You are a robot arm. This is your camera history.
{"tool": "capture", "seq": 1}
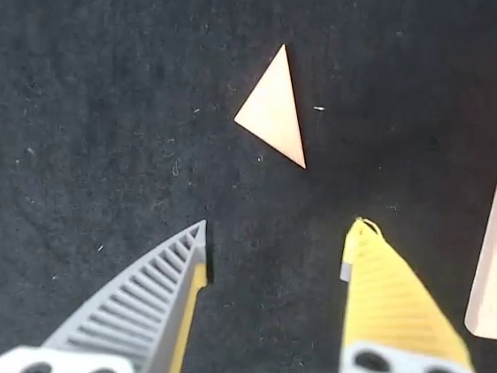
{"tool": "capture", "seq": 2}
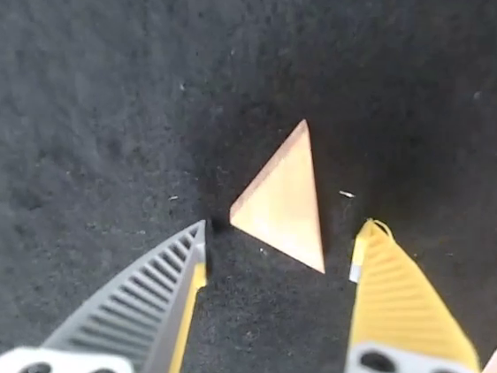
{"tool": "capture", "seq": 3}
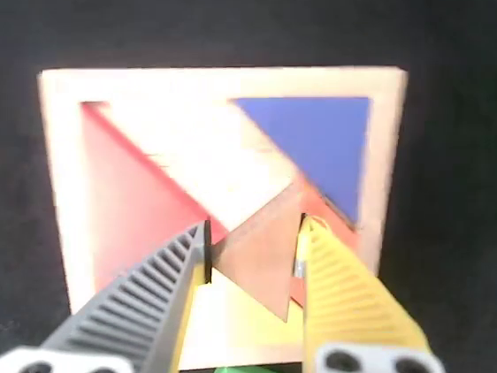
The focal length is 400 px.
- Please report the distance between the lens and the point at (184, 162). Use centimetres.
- 14.4 cm or so.
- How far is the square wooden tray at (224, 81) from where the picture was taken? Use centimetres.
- Approximately 13.6 cm.
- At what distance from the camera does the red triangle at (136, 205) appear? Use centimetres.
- Looks like 14.5 cm.
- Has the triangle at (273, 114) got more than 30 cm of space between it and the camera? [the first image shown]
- No.
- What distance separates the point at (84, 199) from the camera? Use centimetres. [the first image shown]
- The camera is 17.5 cm from the point at (84, 199).
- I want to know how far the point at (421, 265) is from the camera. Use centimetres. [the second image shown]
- Estimated at 13.2 cm.
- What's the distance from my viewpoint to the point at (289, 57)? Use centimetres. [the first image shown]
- Approximately 15.9 cm.
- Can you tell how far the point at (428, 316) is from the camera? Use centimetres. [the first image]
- Approximately 9.2 cm.
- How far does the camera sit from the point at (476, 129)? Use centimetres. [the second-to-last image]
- About 10.7 cm.
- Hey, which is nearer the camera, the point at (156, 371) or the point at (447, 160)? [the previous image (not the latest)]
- That's the point at (156, 371).
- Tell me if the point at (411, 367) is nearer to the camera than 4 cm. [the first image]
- No.
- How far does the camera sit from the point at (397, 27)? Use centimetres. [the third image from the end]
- Somewhere near 15.6 cm.
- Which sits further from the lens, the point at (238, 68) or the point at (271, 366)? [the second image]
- The point at (271, 366) is the more distant one.
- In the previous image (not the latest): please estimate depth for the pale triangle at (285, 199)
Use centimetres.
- 11.0 cm.
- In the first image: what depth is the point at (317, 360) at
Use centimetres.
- The point at (317, 360) sits about 19.0 cm away.
